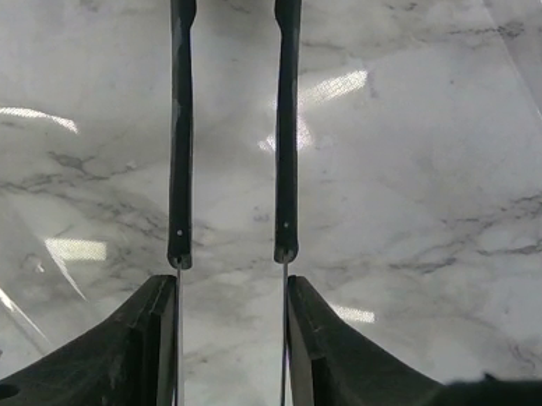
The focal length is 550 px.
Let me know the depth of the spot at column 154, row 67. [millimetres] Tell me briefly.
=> The camera sees the spot at column 154, row 67 at a depth of 213 mm.
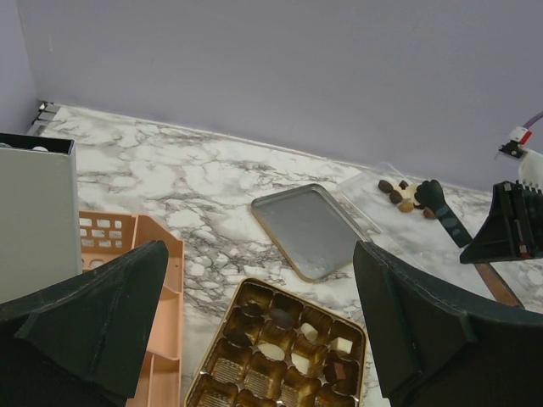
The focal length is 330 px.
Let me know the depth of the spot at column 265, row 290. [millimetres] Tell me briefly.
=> The camera sees the spot at column 265, row 290 at a depth of 440 mm.
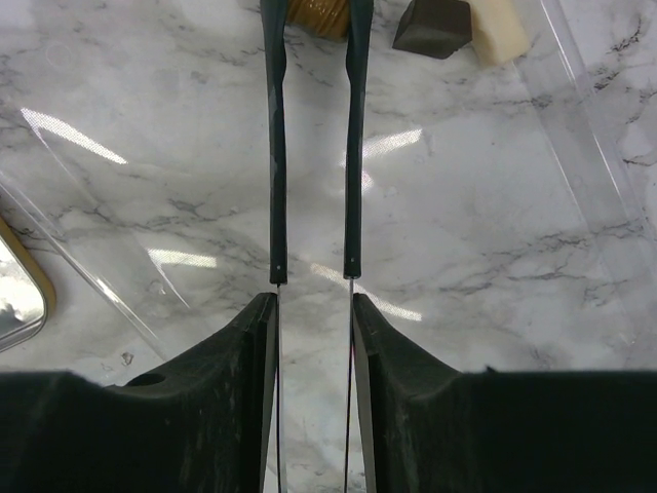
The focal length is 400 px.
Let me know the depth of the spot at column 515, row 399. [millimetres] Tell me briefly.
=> The camera sees the spot at column 515, row 399 at a depth of 32 mm.
